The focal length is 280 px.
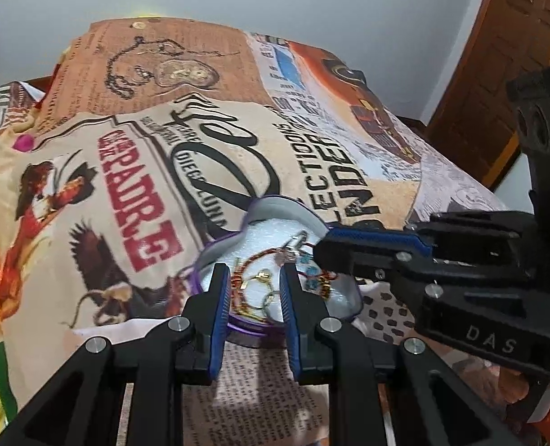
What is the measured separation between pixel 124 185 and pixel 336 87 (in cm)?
57.2

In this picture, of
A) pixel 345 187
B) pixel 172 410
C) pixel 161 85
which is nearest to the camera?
pixel 172 410

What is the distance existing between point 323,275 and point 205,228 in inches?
3.54

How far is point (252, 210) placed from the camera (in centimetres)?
18.4

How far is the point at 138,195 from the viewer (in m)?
0.192

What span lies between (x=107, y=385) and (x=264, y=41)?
776 millimetres

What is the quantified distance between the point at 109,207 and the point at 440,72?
238.6 centimetres

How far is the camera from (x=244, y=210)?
0.212 metres

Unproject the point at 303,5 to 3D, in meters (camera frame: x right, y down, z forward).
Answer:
(0.171, -1.115, 1.098)

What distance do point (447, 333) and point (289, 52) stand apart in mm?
727

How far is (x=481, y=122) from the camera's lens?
1.451 meters

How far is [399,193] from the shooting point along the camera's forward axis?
286mm

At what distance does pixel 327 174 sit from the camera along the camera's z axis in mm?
261

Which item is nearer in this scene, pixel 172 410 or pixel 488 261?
pixel 172 410

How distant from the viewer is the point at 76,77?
1.074 feet

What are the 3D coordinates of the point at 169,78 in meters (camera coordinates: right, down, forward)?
(-0.194, -0.268, 0.437)

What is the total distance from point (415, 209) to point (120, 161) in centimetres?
30.8

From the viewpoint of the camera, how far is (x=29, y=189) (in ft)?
0.683

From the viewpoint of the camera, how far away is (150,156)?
218 millimetres

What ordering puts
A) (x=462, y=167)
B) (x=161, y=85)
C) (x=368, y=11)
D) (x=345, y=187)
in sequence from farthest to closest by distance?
1. (x=462, y=167)
2. (x=368, y=11)
3. (x=161, y=85)
4. (x=345, y=187)

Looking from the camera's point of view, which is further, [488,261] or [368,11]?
[368,11]

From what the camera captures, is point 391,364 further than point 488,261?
No

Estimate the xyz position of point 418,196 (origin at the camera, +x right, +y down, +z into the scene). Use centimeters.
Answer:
(17.2, -2.8, 29.8)
